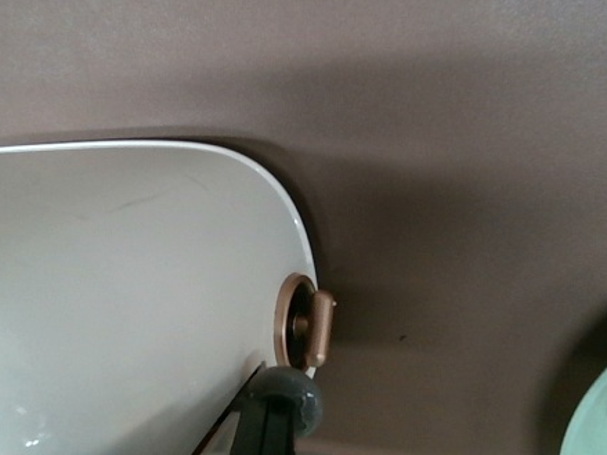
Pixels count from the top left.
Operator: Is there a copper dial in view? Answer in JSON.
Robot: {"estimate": true}
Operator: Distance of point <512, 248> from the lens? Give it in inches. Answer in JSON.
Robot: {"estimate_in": 8.3}
